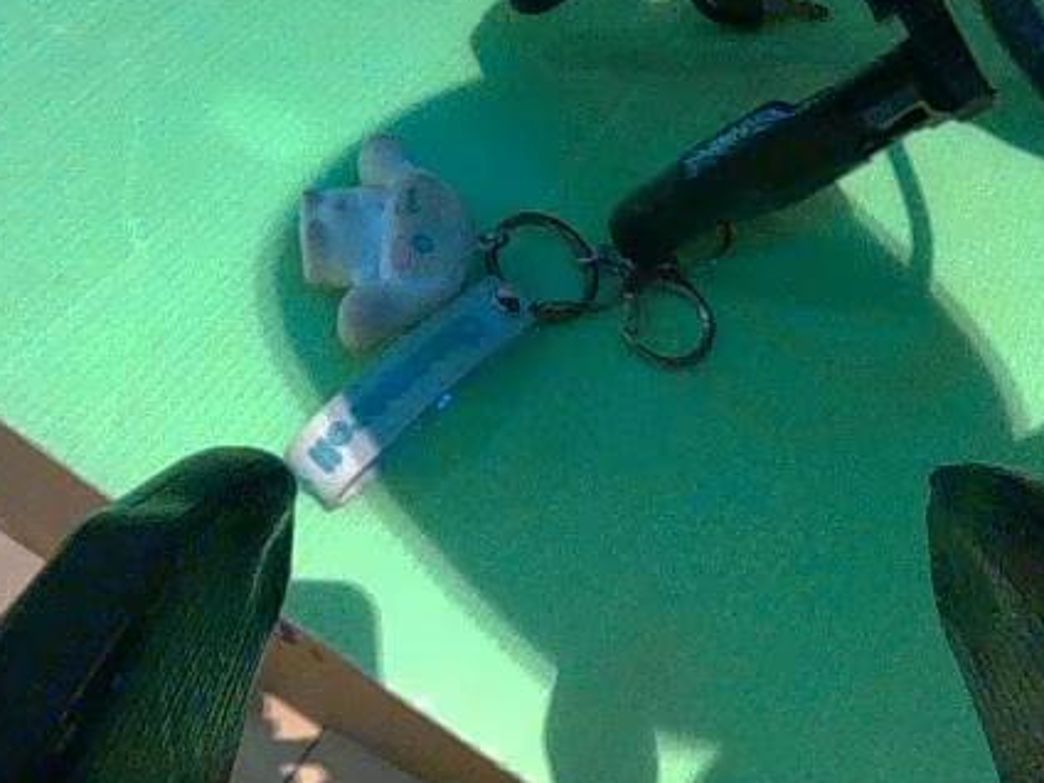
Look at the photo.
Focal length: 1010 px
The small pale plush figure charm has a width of 3.5 centimetres.
